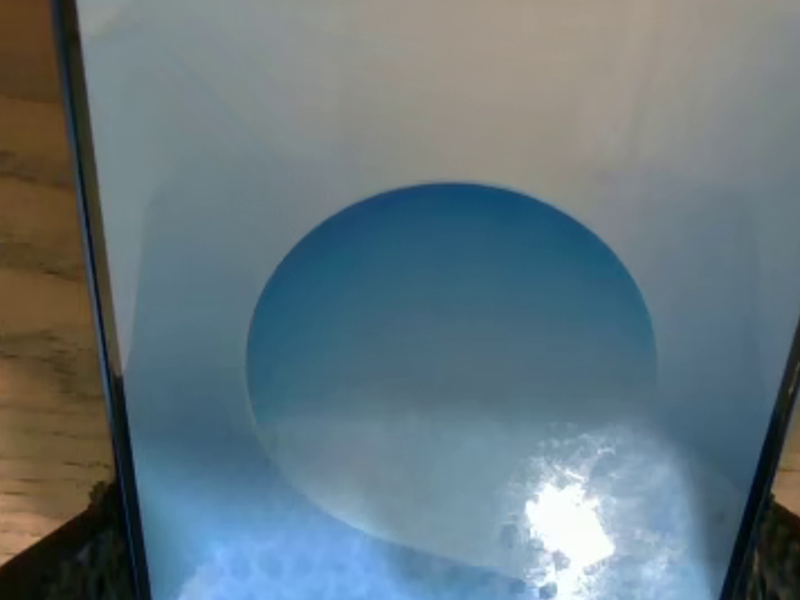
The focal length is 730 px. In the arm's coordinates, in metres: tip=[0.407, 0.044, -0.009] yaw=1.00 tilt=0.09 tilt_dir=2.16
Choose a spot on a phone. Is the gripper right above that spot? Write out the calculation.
Phone: at (473, 111)
Where the gripper would land: (434, 546)
Error right in the image ~ 0.002 m
Error up in the image ~ 0.057 m
Image right, in the arm's axes = (cos(yaw), sin(yaw)) = (cos(1.00), sin(1.00)) = (0.540, 0.841)
Image up, in the arm's axes = (-sin(yaw), cos(yaw)) = (-0.841, 0.540)
Move = error right * image right + error up * image up = 0.002 * (0.540, 0.841) + 0.057 * (-0.841, 0.540) = (-0.047, 0.032) m
New position = tip + move = (0.407, 0.044) + (-0.047, 0.032) = (0.360, 0.076) m
Distance to move = sqrt((-0.047)**2 + 0.032**2) = 0.057 m
Lined up (within 0.02 m)? 0.057 >= 0.02, so no
